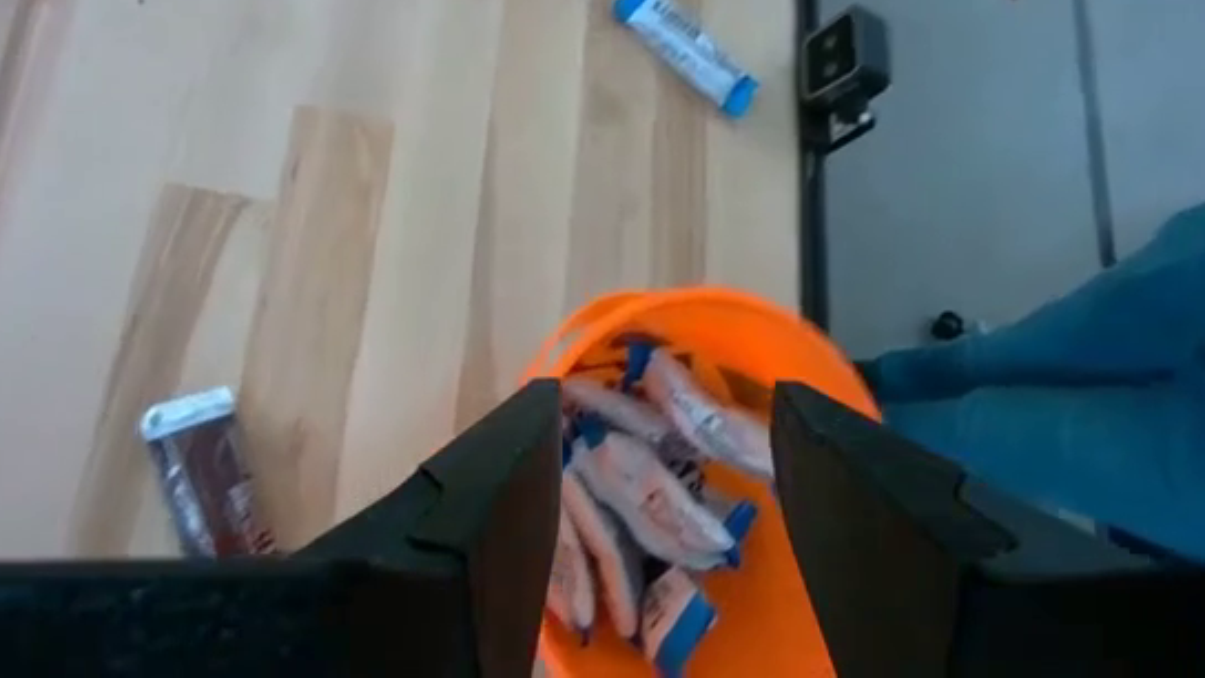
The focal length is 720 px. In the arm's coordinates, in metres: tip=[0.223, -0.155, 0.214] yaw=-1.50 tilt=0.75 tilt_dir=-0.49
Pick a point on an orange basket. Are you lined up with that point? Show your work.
Orange basket: pixel (754, 346)
Spot straight below the gripper: (397, 459)
Offset right in the image: about 0.114 m
Offset up in the image: about 0.041 m
Image right, in the arm's axes = (cos(yaw), sin(yaw)) = (cos(-1.50), sin(-1.50)) = (0.071, -0.997)
Image up, in the arm's axes = (-sin(yaw), cos(yaw)) = (0.997, 0.071)
Move = offset right * image right + offset up * image up = 0.114 * (0.071, -0.997) + 0.041 * (0.997, 0.071) = (0.049, -0.111) m
Goal = tip + move = (0.223, -0.155) + (0.049, -0.111) = (0.272, -0.266) m
Distance to move = sqrt(0.049^2 + (-0.111)^2) = 0.121 m
Lined up (within 0.02 m)? 0.121 >= 0.02, so no
